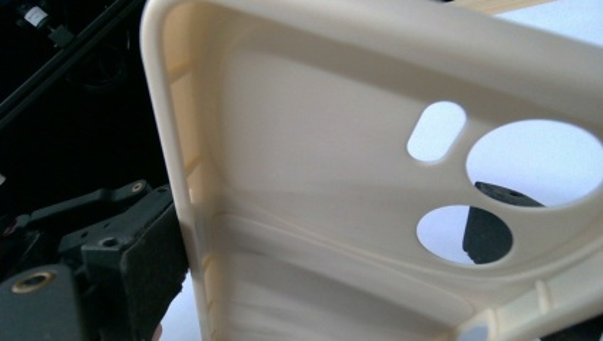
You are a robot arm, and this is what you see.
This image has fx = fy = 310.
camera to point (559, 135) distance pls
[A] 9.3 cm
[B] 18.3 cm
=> [B]
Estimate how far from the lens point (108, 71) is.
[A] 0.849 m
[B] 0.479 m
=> [A]
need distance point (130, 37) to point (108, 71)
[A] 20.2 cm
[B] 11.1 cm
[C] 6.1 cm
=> [B]
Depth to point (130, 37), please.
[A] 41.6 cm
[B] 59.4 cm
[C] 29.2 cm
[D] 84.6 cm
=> [D]
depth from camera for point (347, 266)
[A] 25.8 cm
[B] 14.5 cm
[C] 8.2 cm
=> [C]
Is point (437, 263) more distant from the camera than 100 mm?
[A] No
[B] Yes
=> [A]
